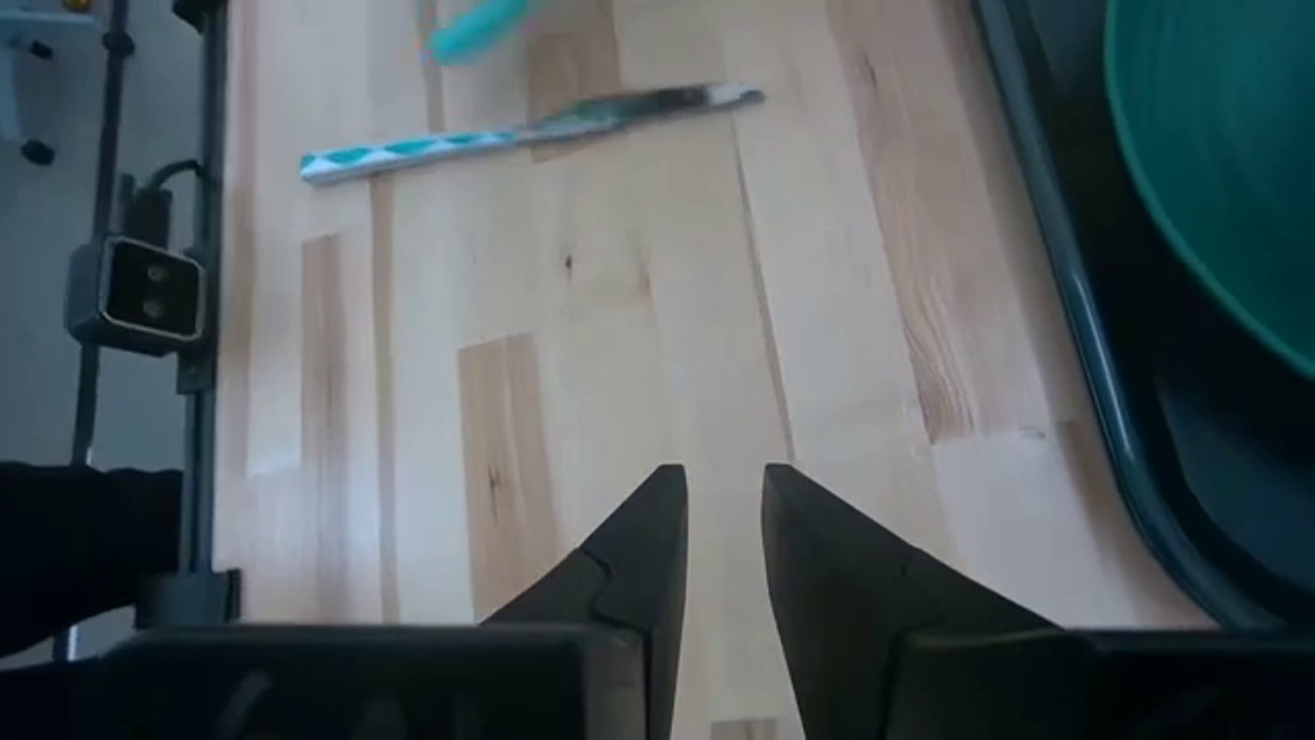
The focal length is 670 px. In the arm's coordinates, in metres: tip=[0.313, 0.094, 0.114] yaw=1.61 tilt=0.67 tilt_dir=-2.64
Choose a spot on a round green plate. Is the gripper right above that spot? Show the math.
Round green plate: pixel (1207, 58)
Going straight down, the gripper lands at: (816, 512)
Offset right in the image ≈ 0.126 m
Offset up in the image ≈ 0.134 m
Image right, in the arm's axes = (cos(yaw), sin(yaw)) = (cos(1.61), sin(1.61)) = (-0.039, 0.999)
Image up, in the arm's axes = (-sin(yaw), cos(yaw)) = (-0.999, -0.039)
Move = offset right × image right + offset up × image up = 0.126 × (-0.039, 0.999) + 0.134 × (-0.999, -0.039) = (-0.139, 0.121) m
Target = tip + move = (0.313, 0.094) + (-0.139, 0.121) = (0.174, 0.215) m
Distance to move = √((-0.139)² + 0.121²) = 0.184 m
Lined up (within 0.02 m)? 0.184 ≥ 0.02, so no
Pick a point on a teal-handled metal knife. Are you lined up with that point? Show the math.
Teal-handled metal knife: pixel (596, 116)
Going straight down, the gripper lands at: (816, 512)
Offset right in the image ≈ -0.083 m
Offset up in the image ≈ 0.165 m
Image right, in the arm's axes = (cos(yaw), sin(yaw)) = (cos(1.61), sin(1.61)) = (-0.039, 0.999)
Image up, in the arm's axes = (-sin(yaw), cos(yaw)) = (-0.999, -0.039)
Move = offset right × image right + offset up × image up = -0.083 × (-0.039, 0.999) + 0.165 × (-0.999, -0.039) = (-0.162, -0.089) m
Target = tip + move = (0.313, 0.094) + (-0.162, -0.089) = (0.151, 0.005) m
Distance to move = √((-0.162)² + (-0.089)²) = 0.185 m
Lined up (within 0.02 m)? 0.185 ≥ 0.02, so no
